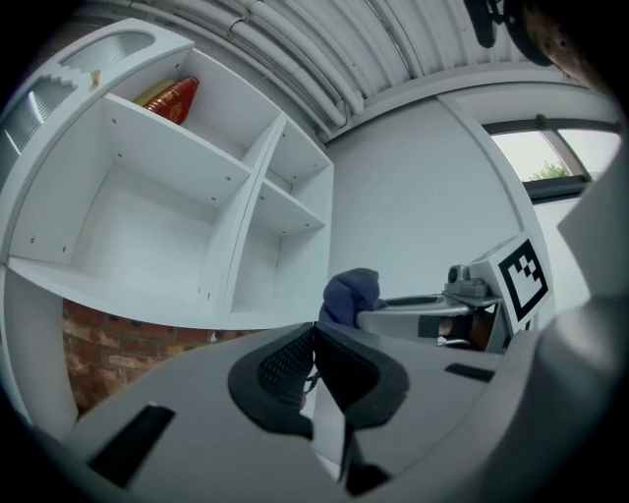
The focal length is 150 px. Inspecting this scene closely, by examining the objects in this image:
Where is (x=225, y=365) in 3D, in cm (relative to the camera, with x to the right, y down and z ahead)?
(-3.8, 5.0, 4.8)

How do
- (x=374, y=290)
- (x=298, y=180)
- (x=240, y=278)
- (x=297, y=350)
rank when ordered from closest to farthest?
(x=297, y=350) < (x=374, y=290) < (x=240, y=278) < (x=298, y=180)

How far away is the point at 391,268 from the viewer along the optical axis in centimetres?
65.8

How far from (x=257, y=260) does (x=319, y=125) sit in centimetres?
110.1

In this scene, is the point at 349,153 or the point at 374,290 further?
the point at 349,153

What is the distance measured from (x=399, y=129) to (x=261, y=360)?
139.2cm

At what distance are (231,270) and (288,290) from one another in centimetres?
31.1

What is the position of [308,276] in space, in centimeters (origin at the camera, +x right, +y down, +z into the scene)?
(-2.3, 8.7, 49.3)

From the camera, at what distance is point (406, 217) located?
676mm

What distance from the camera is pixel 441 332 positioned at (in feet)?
0.298

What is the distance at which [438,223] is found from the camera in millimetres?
570

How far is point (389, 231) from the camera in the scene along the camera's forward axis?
0.714m

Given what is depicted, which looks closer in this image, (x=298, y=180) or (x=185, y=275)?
(x=185, y=275)

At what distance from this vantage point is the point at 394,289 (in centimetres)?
62.1

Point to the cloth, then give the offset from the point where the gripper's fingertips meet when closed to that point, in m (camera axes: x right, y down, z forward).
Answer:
(352,295), offset (0.027, -0.012, 0.024)

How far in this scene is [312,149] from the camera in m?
0.530

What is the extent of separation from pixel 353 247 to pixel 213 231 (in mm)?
671

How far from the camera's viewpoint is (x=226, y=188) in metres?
0.342
